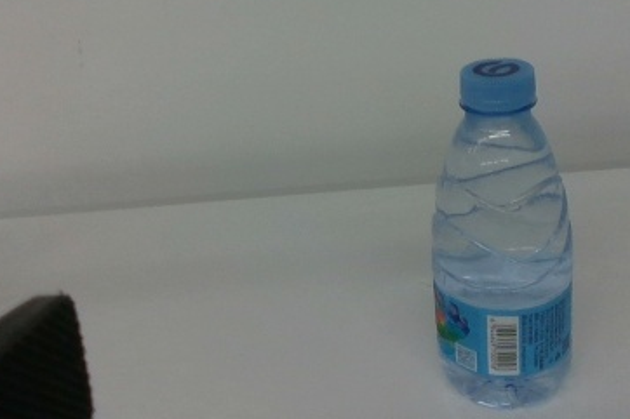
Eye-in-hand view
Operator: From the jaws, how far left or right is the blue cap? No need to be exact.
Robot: 5 cm to the right
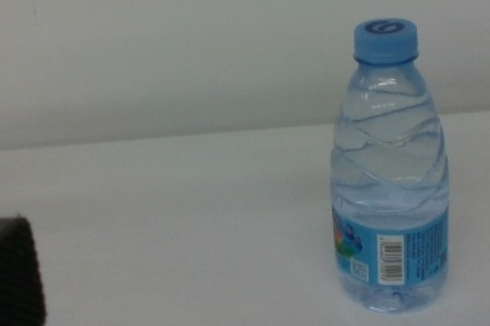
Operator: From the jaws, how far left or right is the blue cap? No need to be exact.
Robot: 5 cm to the right
